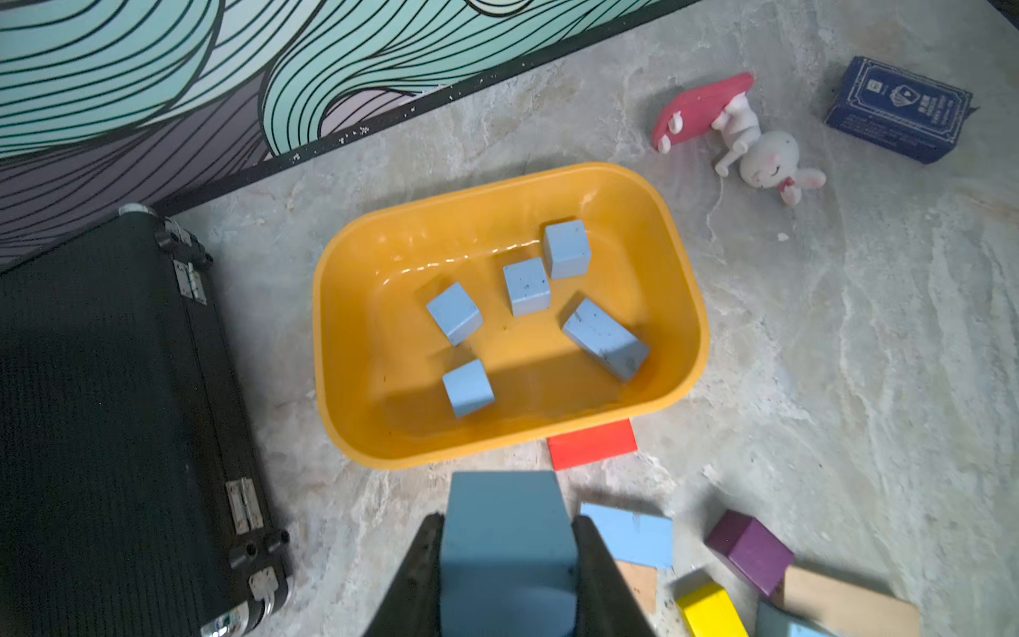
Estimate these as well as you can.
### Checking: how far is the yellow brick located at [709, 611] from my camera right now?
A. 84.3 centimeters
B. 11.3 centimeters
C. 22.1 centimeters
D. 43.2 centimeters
C

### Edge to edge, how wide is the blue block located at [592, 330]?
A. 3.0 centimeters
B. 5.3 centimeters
A

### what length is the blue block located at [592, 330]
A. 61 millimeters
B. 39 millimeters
A

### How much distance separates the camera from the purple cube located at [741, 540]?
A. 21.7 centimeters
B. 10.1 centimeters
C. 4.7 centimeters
A

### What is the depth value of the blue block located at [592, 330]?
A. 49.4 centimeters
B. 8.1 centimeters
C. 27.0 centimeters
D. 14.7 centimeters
C

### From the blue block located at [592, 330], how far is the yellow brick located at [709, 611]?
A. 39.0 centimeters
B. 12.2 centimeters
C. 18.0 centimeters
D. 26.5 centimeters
C

